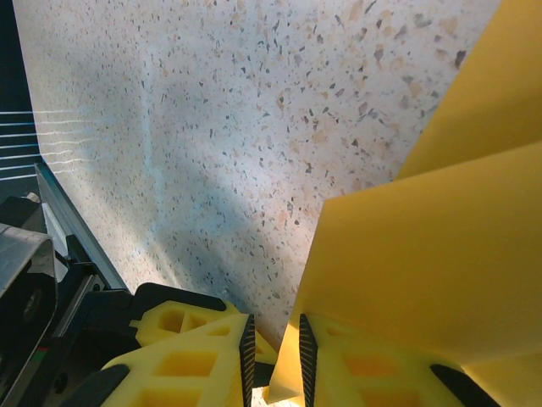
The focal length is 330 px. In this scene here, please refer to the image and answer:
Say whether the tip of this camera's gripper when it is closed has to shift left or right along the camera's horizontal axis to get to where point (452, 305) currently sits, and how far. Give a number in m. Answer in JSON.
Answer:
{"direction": "right", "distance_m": 0.032}

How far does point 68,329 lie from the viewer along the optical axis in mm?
128

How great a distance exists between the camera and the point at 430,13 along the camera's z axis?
7.5 centimetres

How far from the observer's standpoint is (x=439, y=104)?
0.073 meters

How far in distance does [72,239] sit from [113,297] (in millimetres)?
359

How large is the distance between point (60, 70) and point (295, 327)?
35.1cm

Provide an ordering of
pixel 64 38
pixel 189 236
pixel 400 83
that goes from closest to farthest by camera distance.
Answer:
pixel 400 83 < pixel 189 236 < pixel 64 38

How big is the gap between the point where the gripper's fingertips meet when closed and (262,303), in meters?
0.058

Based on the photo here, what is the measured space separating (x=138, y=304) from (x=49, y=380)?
38mm

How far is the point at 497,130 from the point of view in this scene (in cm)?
6.5

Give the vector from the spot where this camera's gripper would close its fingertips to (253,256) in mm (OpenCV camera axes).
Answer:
(-10, -13, 54)

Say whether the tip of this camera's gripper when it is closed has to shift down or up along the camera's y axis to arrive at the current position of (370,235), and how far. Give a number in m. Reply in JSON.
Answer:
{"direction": "up", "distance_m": 0.029}

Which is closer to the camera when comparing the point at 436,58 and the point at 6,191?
the point at 436,58

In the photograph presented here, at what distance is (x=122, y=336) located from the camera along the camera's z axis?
0.420ft

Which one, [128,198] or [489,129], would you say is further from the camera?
[128,198]

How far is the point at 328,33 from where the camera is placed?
0.095 metres

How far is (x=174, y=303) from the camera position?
143mm

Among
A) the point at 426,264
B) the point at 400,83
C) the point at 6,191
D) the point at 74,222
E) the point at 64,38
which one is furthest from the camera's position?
the point at 6,191

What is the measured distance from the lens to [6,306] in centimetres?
8.7

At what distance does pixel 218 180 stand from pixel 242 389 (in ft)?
0.331

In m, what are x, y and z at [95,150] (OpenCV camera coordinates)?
(-0.156, -0.050, 0.291)

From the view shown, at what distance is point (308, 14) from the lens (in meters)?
0.099

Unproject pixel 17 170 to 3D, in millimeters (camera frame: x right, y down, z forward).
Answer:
(-433, -61, 557)

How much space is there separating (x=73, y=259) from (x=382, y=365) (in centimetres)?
46.2

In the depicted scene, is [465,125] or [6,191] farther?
[6,191]

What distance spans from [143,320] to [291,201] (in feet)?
0.254

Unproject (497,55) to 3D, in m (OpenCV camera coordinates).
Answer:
(0.043, -0.029, 0.063)
